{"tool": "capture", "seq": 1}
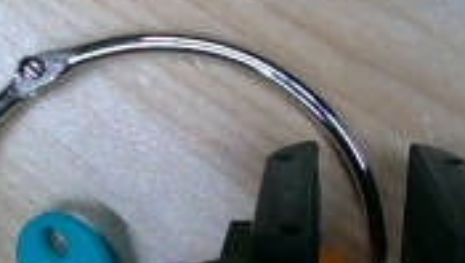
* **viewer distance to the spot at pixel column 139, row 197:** 11.7cm
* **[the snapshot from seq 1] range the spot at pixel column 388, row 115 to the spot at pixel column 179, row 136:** 4.1cm
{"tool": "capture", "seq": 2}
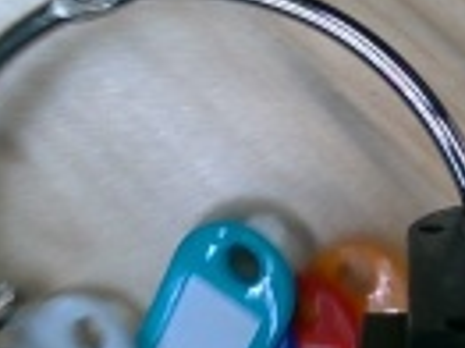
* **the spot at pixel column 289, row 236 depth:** 13.4cm
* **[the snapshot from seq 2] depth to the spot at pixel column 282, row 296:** 12.6cm
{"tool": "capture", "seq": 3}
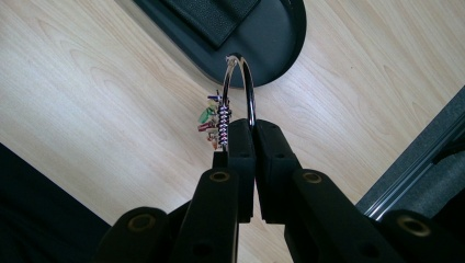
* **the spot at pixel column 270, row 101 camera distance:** 32.8cm
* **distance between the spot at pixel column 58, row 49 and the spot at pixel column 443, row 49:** 53.5cm
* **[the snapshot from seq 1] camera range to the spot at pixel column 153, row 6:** 11.1cm
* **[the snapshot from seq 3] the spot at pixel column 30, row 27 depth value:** 27.5cm
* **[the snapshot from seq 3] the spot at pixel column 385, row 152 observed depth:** 36.5cm
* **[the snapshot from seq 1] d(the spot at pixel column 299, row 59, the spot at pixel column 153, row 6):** 2.9cm
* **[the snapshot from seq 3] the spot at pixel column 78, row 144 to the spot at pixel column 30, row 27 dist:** 14.4cm
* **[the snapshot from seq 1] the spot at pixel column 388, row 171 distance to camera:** 11.0cm
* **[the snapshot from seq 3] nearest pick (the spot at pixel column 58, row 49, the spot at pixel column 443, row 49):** The spot at pixel column 58, row 49
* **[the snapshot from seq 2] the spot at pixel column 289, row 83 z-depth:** 12.9cm
